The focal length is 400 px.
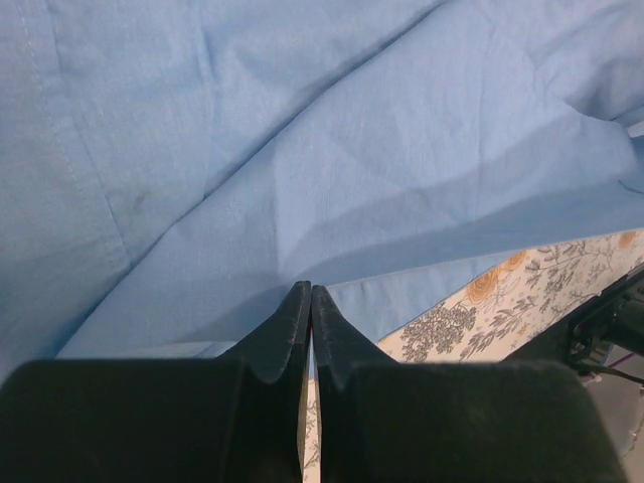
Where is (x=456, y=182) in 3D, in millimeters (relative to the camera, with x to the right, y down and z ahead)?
(82, -36, 228)

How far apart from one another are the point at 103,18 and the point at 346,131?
0.337 ft

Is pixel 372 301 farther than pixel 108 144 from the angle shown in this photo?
Yes

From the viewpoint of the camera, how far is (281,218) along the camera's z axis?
6.71 inches

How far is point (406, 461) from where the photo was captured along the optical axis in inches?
1.13

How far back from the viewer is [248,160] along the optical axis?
0.17 meters

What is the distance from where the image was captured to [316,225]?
184mm

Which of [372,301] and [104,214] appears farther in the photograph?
[372,301]

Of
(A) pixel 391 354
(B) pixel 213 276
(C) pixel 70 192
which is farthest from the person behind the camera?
(A) pixel 391 354

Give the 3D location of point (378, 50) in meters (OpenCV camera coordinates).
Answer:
(0.031, -0.094, 0.190)

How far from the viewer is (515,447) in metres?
0.03

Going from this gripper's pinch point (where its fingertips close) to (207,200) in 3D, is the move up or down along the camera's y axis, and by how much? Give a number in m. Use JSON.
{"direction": "up", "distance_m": 0.036}

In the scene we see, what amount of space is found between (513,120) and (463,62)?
5.8 cm

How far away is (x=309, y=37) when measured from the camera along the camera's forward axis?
6.54 inches

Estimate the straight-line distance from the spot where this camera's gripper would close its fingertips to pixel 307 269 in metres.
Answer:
0.04

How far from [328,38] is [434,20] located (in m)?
0.06

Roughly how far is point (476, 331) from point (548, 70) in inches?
8.11

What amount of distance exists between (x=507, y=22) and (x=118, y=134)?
216 mm

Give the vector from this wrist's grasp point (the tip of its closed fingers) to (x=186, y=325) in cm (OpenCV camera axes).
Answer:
(-4.9, 1.4, 0.6)

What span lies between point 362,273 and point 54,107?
0.14 metres

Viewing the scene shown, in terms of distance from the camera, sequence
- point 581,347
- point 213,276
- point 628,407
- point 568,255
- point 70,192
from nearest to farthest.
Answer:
point 70,192 < point 213,276 < point 568,255 < point 581,347 < point 628,407

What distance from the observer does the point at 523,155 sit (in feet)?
0.84

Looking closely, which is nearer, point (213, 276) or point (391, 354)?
point (213, 276)

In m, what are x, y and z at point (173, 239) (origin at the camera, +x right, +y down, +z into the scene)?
(-0.055, -0.002, 0.154)

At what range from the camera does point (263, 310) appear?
0.563ft

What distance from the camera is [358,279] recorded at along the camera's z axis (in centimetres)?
20.2

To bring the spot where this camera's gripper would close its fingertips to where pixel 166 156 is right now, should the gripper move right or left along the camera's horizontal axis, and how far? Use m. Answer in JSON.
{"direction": "left", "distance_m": 0.054}
